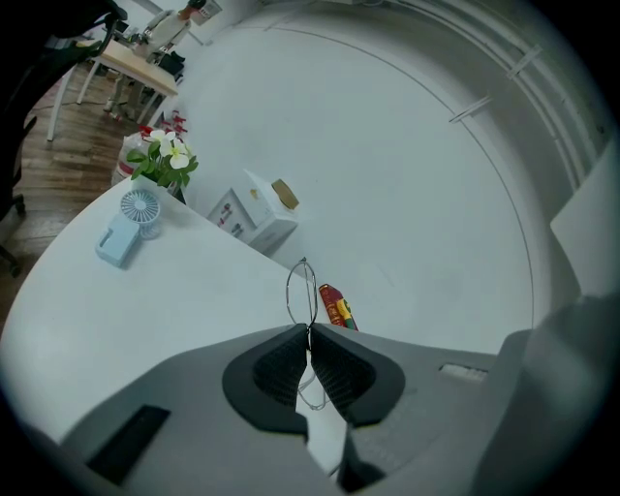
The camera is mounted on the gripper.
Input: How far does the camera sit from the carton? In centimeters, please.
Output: about 58.7 centimetres
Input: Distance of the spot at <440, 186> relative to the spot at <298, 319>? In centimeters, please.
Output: about 101.1 centimetres
